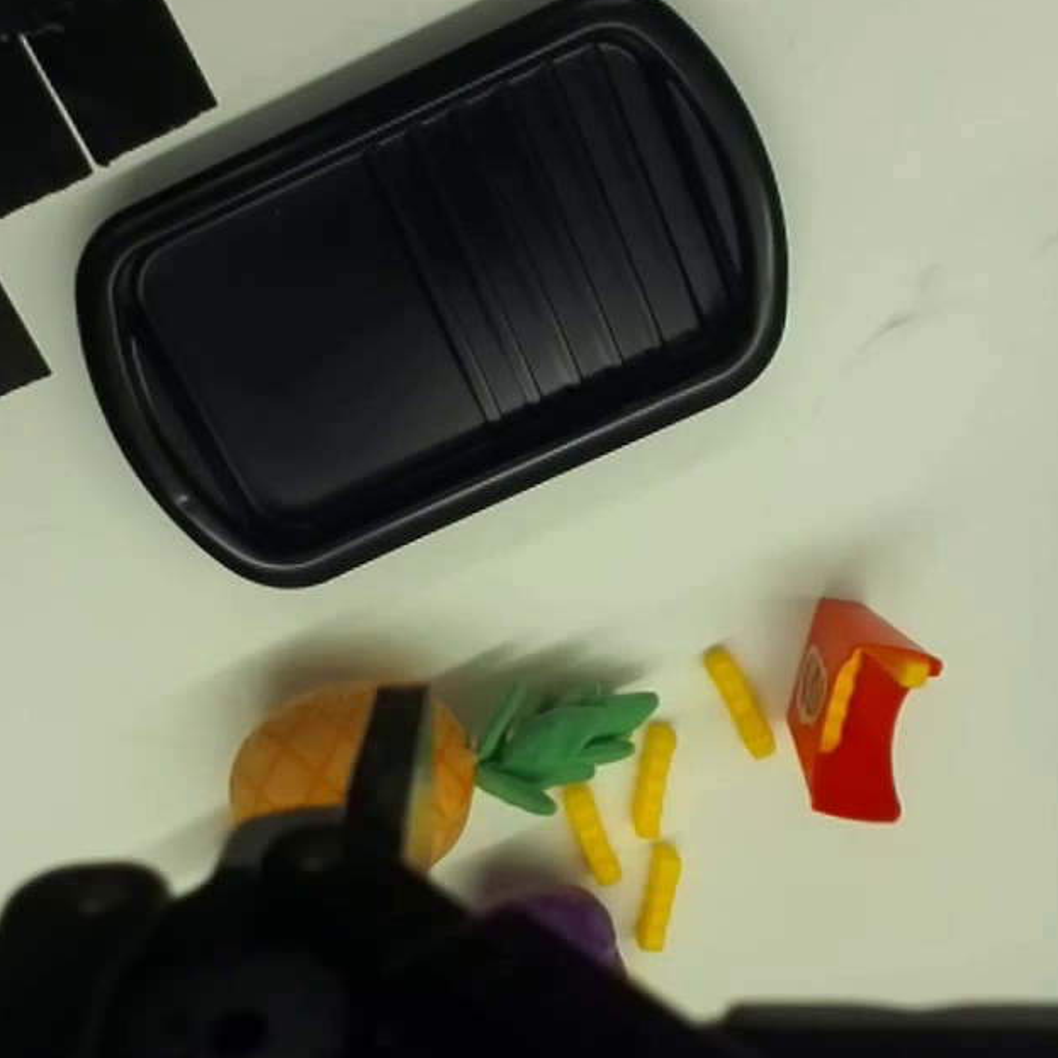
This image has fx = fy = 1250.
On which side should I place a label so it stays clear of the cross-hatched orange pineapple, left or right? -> Right
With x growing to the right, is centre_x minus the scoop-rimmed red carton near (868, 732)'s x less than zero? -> Yes
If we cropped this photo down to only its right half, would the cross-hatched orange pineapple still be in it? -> No
